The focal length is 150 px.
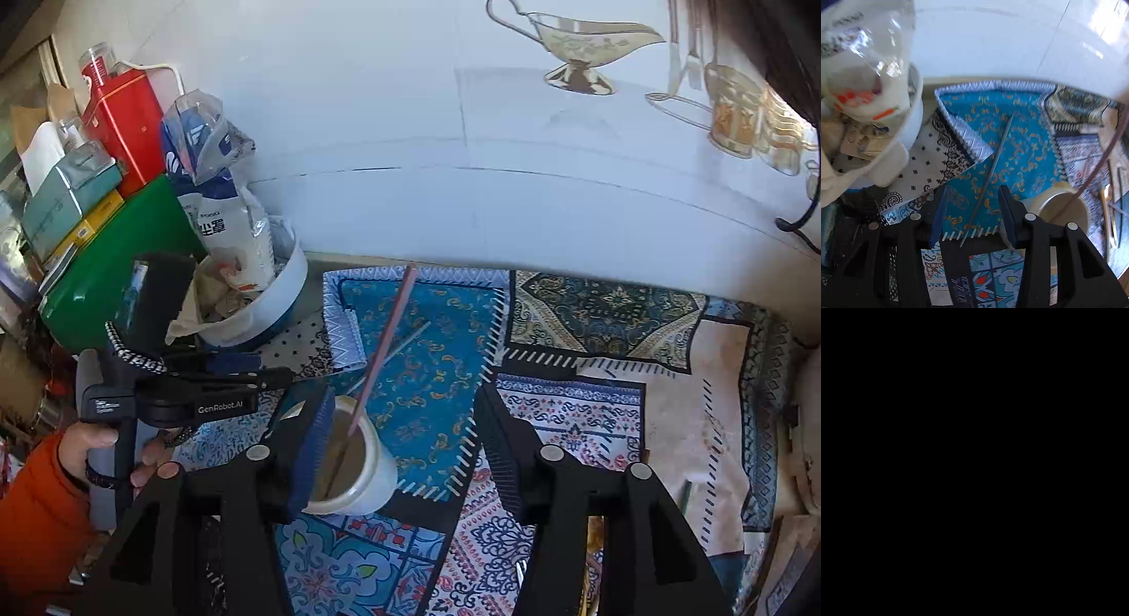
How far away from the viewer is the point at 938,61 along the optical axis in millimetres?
187

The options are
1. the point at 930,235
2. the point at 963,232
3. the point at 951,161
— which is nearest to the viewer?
the point at 930,235

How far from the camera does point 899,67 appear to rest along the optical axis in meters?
0.08

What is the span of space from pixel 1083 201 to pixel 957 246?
0.565ft

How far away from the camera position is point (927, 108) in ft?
0.76

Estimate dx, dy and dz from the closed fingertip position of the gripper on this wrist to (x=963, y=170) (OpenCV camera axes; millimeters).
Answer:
(-15, -10, 80)

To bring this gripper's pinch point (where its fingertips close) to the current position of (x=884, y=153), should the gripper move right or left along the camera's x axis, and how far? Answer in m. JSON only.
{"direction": "left", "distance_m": 0.074}

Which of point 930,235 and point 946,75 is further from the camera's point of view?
point 946,75

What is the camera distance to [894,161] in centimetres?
10.8

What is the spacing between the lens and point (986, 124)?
24.7 centimetres

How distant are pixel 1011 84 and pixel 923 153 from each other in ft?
0.62

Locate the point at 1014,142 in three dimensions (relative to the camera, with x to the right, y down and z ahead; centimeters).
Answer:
(6.9, -2.1, 24.4)

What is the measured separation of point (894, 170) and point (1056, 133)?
0.29 metres

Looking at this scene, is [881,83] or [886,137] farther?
[886,137]

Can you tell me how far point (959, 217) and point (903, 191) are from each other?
0.09 meters

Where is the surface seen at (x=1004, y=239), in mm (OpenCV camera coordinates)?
(43, 124, 181)

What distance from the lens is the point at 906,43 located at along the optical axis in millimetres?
74

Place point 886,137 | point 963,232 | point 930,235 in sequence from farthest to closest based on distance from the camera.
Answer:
1. point 963,232
2. point 886,137
3. point 930,235

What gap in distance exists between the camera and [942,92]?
21.1cm

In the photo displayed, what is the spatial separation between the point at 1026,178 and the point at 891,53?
23.3 cm

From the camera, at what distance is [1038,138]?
0.832 ft

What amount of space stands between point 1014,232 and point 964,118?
0.21 m

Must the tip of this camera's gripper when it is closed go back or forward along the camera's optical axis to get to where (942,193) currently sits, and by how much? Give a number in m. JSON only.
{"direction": "back", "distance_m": 0.030}

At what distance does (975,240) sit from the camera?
18.0 centimetres

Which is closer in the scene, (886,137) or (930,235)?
(930,235)

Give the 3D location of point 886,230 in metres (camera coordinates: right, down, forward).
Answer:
(-0.050, 0.044, 0.063)

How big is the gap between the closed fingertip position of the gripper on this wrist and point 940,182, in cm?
7.9
